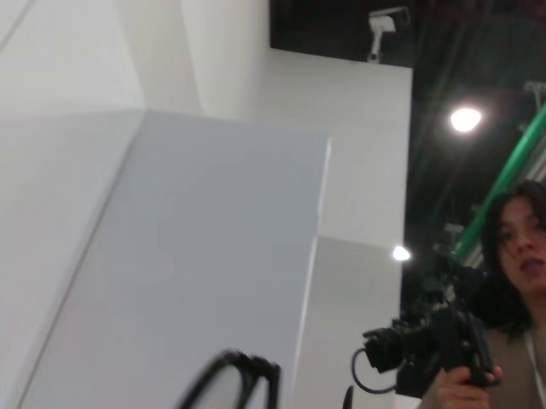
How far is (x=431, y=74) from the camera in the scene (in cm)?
332.0

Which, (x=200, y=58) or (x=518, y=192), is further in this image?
(x=200, y=58)

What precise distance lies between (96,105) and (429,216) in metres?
3.96

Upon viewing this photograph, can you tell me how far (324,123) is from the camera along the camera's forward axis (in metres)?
2.44

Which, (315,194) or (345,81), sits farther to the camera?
(345,81)

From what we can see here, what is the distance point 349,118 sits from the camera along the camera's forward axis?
246.5cm

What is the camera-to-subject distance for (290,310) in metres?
0.83

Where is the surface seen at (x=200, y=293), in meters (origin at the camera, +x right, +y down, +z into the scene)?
(-0.109, 0.141, 0.842)

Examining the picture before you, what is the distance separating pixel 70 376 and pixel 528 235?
0.88 m

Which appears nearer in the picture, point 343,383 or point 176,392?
point 176,392

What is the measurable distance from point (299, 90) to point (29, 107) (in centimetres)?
197.2

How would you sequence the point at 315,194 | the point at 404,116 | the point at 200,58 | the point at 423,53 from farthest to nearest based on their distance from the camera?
the point at 423,53 > the point at 404,116 > the point at 200,58 > the point at 315,194

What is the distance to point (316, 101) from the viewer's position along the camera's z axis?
8.242 feet

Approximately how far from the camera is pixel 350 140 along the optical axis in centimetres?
238.4

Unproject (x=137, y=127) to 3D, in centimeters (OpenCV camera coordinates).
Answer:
(-25.8, -15.9, 103.8)

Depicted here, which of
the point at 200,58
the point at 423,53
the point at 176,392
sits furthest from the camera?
the point at 423,53

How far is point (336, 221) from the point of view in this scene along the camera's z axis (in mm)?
2125

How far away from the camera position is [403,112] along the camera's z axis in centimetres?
250.5

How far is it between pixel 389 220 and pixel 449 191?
7.204ft

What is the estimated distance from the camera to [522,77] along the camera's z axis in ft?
10.26

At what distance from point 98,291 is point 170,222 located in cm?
16.6

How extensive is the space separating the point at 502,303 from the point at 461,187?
3100mm

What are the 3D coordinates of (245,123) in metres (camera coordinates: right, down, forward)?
(-0.044, -0.170, 1.050)
